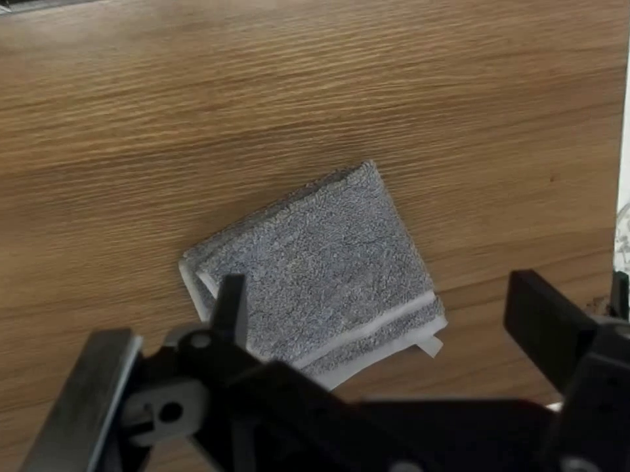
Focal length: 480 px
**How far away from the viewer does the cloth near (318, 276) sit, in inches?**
About 16.2 inches from the camera.

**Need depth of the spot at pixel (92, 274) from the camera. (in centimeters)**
The depth is 39.7 centimeters.

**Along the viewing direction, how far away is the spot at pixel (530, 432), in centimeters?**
8.8 centimeters.

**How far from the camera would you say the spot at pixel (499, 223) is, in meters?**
The depth is 0.458 meters.

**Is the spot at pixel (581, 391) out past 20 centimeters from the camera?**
No.

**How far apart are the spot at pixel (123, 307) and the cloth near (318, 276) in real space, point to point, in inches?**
About 6.8 inches.

